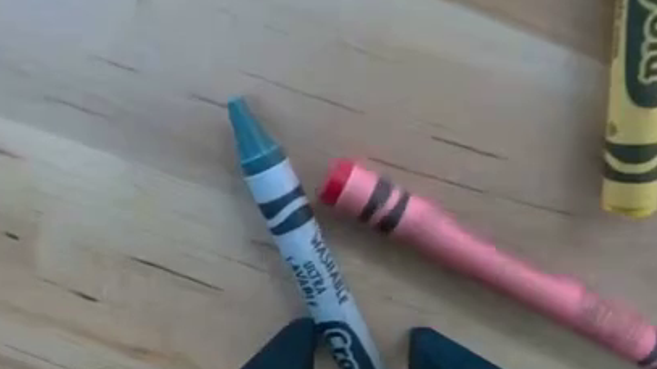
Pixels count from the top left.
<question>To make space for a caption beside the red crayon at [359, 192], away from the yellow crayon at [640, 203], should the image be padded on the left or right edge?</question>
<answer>left</answer>
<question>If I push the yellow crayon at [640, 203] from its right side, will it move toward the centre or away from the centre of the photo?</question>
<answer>toward the centre</answer>
